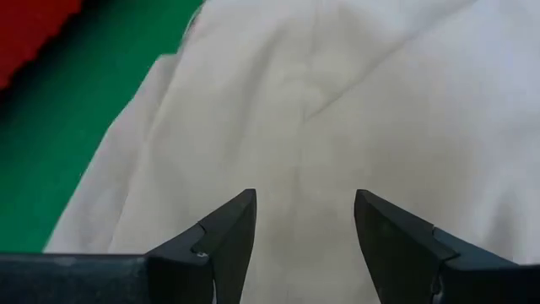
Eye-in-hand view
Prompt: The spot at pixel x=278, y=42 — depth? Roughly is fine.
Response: 0.22 metres

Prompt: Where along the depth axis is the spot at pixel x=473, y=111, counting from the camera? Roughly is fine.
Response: 0.17 metres

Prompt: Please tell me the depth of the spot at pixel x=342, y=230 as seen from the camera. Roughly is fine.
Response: 0.15 metres

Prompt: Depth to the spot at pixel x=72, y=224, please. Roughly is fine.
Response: 0.18 metres

